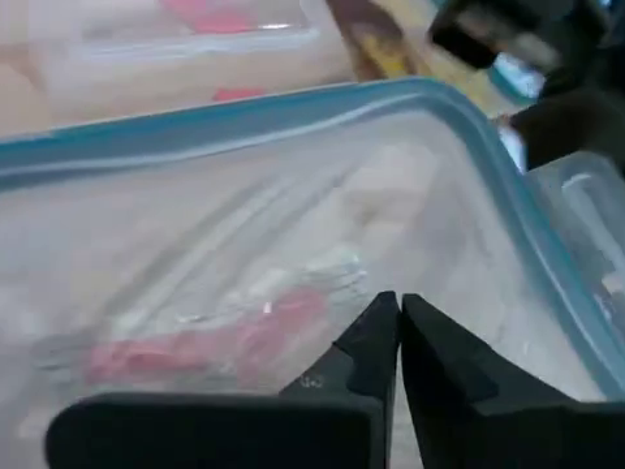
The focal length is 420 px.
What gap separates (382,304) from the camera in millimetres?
92

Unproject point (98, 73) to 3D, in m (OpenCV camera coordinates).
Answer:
(-0.083, -0.063, 0.170)

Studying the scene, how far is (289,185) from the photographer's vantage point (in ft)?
0.543

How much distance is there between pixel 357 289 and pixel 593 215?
3.76 inches

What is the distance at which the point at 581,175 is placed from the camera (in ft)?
0.514

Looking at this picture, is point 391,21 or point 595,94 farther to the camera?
point 391,21

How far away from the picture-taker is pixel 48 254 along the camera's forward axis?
12.8cm

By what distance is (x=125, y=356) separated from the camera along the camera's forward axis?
126 mm

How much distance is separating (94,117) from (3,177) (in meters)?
0.043

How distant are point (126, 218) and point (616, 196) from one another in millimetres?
176

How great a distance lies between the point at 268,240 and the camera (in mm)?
156

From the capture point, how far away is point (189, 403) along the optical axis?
37 millimetres

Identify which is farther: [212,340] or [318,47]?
[318,47]

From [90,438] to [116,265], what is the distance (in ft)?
0.343

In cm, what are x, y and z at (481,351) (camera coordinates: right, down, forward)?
(2.8, 2.0, 6.9)

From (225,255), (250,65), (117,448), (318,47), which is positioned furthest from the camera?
(318,47)

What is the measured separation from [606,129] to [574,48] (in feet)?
0.126

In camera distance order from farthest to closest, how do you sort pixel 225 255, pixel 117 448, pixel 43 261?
pixel 225 255
pixel 43 261
pixel 117 448

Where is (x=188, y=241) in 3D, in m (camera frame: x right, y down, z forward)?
(-0.042, 0.002, 0.146)

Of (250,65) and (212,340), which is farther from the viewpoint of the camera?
(250,65)

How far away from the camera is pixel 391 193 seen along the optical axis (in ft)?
0.581

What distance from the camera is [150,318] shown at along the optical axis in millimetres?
133

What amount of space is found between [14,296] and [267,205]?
81 millimetres
